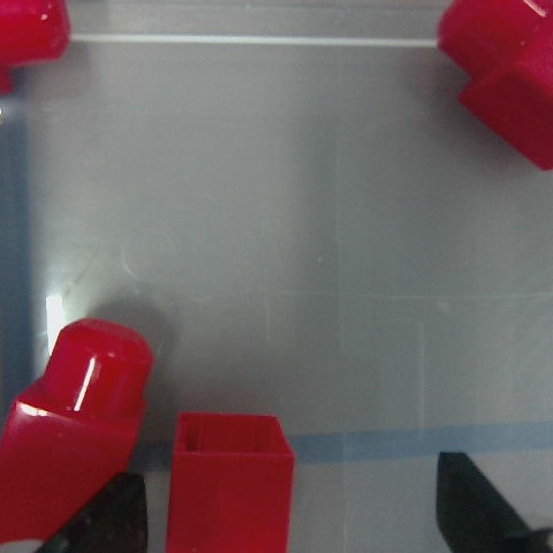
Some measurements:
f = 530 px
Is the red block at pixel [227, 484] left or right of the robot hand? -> Left.
